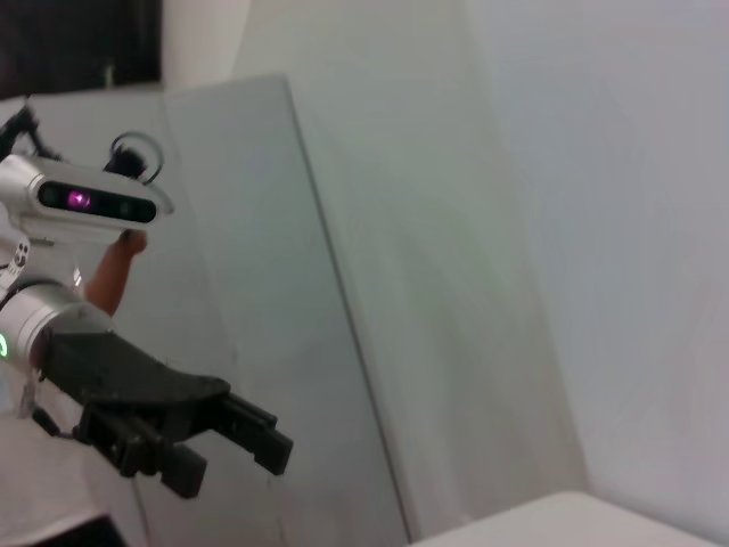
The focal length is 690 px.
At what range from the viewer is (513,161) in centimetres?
87.4

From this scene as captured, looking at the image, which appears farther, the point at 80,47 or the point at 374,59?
the point at 80,47

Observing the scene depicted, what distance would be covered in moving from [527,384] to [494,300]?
0.136 metres

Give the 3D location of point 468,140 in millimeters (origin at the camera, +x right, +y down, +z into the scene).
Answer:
(144, -202, 1028)

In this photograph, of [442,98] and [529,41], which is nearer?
[529,41]

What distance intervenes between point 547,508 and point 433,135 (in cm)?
59.4

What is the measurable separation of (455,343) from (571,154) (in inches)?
21.01

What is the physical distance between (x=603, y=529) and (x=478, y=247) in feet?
1.488

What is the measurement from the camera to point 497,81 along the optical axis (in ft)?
2.856

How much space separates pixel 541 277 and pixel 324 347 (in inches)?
44.68

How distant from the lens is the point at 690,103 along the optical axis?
613 mm

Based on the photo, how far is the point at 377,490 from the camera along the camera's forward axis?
2.010 m

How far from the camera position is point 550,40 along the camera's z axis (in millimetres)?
762

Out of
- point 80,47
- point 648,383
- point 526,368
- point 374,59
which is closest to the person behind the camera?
point 648,383

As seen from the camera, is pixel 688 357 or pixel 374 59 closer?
pixel 688 357

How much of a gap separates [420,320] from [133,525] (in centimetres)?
110.5

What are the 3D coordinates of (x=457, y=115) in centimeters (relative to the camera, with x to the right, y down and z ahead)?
(12.8, -24.3, 104.4)

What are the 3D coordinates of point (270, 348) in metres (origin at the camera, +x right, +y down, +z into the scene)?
(-0.281, 0.199, 1.904)

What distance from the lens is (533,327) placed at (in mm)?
982

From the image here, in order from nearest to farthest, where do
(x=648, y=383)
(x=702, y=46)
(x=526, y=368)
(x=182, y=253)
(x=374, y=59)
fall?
(x=702, y=46), (x=648, y=383), (x=526, y=368), (x=374, y=59), (x=182, y=253)

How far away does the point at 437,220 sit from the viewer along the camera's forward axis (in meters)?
1.179

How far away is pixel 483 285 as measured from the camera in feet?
3.571

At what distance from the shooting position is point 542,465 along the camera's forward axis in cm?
104.7
